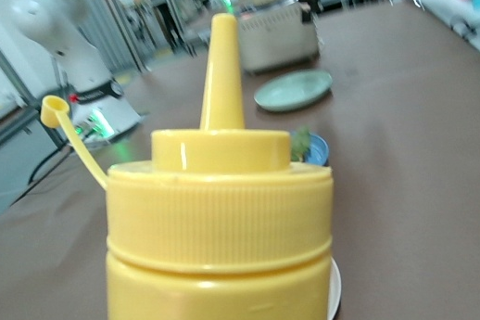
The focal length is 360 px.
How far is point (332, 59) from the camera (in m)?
1.06
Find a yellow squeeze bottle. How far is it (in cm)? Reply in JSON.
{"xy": [220, 239], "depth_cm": 7.7}
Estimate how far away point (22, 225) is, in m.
0.80
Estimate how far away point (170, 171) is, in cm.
8.1
